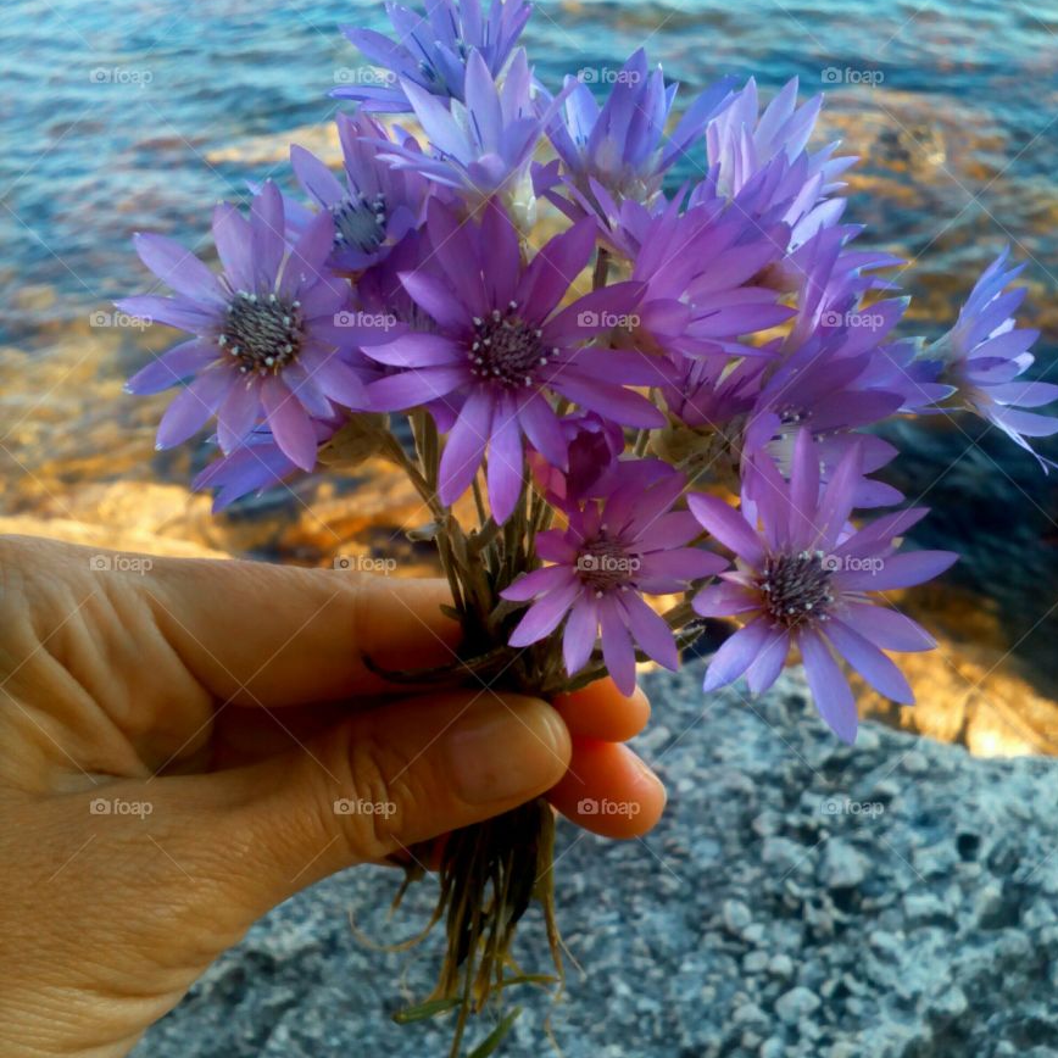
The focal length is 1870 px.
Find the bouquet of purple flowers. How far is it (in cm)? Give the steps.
Pixel: (590, 386)
Edge pixels: (300, 152), (908, 686)
Apparent size = sqrt((908 - 300)**2 + (686 - 152)**2) = 809 px
Real size ~ 11.8 cm
Distance = focal length * real size / apparent size = 1870 * 11.8 / 809 = 27.3 cm
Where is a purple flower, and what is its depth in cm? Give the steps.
Pixel: (511, 351)
Edge pixels: (491, 204), (513, 507)
Apparent size = sqrt((513 - 491)**2 + (507 - 204)**2) = 304 px
Real size ~ 4.2 cm
Distance = focal length * real size / apparent size = 1870 * 4.2 / 304 = 25.8 cm
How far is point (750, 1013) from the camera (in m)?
0.38
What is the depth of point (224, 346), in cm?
27.1
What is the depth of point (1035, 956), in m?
0.39
